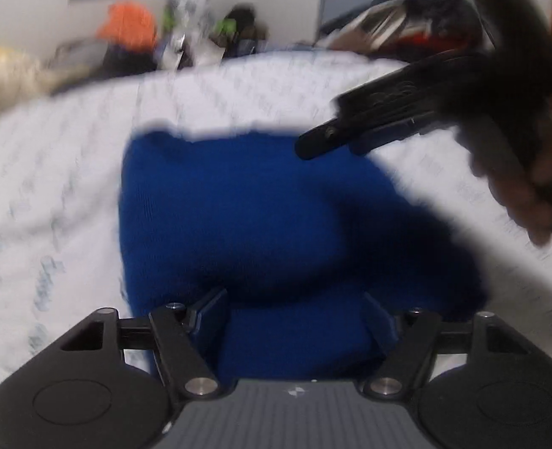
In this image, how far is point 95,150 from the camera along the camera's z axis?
0.32m

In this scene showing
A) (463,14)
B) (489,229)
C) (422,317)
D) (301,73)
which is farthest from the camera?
(463,14)

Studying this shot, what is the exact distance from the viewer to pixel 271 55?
2.653 feet

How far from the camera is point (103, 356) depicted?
66 mm

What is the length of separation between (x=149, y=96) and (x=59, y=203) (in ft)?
1.06

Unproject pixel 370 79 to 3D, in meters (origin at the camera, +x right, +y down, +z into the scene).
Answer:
(0.217, -0.338, 0.658)

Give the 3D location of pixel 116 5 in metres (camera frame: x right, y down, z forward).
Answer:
(-0.831, -1.097, 1.157)

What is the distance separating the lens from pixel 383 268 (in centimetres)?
16.7

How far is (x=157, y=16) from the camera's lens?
1942mm

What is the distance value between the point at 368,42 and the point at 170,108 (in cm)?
145.8

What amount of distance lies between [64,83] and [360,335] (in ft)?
2.68

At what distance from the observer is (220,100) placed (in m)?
0.46

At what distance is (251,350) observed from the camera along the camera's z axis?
5.03 inches

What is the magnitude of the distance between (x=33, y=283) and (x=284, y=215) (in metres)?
0.18

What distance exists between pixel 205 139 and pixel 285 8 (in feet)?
8.84

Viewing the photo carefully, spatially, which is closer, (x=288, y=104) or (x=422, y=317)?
(x=422, y=317)

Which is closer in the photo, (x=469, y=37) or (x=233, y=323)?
(x=233, y=323)

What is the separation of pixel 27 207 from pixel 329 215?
0.887ft

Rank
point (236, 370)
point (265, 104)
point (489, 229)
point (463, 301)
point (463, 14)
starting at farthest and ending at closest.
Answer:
point (463, 14) > point (265, 104) > point (489, 229) > point (463, 301) > point (236, 370)

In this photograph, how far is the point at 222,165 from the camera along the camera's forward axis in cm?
24.2

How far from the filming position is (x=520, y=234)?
23.2 cm

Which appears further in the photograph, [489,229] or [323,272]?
[489,229]

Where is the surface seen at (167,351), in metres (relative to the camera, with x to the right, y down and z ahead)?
(-0.029, 0.033, 0.074)
